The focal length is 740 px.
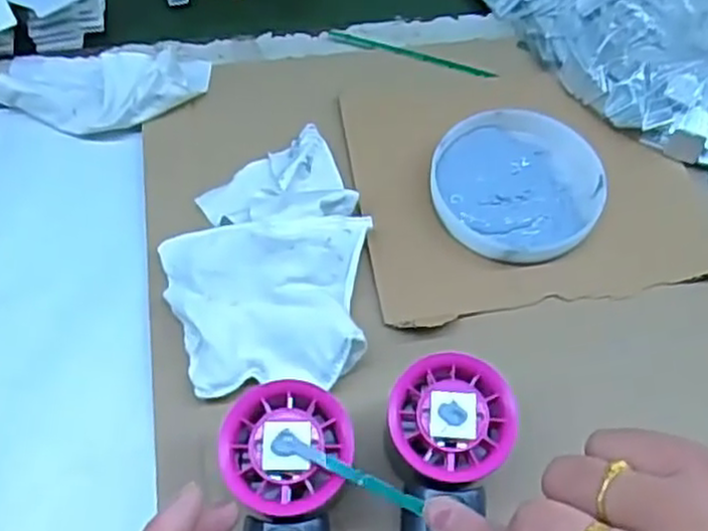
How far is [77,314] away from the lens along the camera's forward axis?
1.342ft

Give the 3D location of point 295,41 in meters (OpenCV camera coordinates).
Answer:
(-0.041, -0.155, 0.513)

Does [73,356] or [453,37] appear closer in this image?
[73,356]

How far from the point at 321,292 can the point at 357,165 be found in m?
0.10

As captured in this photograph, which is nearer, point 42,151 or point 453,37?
point 42,151

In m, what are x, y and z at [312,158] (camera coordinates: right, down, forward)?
(-0.025, -0.065, 0.449)

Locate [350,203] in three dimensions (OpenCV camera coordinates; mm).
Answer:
(-2, -35, 420)

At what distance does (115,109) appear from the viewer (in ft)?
1.52

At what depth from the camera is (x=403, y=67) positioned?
19.57 inches

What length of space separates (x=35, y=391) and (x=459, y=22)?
1.200ft

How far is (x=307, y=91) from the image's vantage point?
0.48 meters

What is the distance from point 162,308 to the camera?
1.312 feet

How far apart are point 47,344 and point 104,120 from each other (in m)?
0.14

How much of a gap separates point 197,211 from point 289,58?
0.449ft

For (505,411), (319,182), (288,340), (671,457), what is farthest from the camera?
(319,182)

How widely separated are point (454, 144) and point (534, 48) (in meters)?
0.11

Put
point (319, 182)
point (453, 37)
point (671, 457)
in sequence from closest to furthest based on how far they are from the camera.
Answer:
point (671, 457) → point (319, 182) → point (453, 37)

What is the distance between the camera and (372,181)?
0.45 meters

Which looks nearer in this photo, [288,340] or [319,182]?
[288,340]

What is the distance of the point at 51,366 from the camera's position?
39.5cm

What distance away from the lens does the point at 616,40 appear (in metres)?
0.47

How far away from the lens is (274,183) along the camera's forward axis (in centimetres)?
44.1

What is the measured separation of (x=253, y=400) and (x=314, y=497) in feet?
0.16
